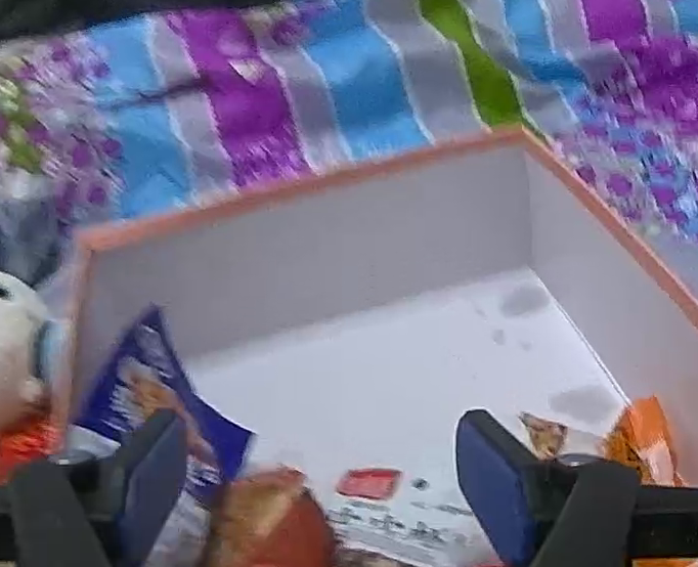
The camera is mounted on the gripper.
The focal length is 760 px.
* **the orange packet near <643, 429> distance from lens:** 365mm.
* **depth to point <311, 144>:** 751mm.
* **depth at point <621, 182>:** 620mm.
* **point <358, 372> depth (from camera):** 513mm.
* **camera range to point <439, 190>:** 516mm.
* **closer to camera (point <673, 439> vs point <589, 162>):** Point <673, 439>.
